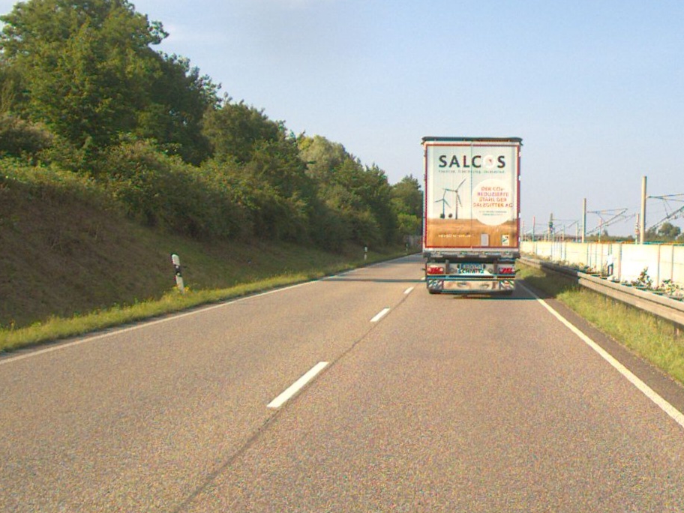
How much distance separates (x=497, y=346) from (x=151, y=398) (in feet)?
22.6

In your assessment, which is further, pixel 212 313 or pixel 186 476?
pixel 212 313

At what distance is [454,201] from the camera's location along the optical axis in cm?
3075

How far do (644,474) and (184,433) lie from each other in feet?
11.9

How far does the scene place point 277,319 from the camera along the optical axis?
22718 mm

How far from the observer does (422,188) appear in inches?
1201

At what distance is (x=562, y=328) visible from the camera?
20901 millimetres

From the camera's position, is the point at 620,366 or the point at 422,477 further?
the point at 620,366

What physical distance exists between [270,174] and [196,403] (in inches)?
2577

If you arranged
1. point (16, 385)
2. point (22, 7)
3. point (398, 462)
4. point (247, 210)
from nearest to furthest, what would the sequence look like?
1. point (398, 462)
2. point (16, 385)
3. point (247, 210)
4. point (22, 7)

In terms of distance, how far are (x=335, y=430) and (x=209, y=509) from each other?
291cm

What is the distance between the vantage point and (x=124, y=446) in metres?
9.07

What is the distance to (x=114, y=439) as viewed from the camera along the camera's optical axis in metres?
9.36

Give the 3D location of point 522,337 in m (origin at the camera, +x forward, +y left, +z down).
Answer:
(18.73, -2.80, 1.21)

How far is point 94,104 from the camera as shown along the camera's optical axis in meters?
42.4

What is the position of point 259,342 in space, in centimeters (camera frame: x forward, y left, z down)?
(1793, 119, 119)

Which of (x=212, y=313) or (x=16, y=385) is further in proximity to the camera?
(x=212, y=313)

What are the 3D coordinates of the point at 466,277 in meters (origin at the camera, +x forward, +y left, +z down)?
(37.15, -3.82, 0.61)

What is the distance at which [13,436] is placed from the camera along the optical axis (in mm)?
9461

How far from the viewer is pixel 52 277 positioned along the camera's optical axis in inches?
1128

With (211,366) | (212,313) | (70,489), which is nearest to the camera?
(70,489)

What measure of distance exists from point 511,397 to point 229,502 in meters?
4.90

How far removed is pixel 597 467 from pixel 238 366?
279 inches
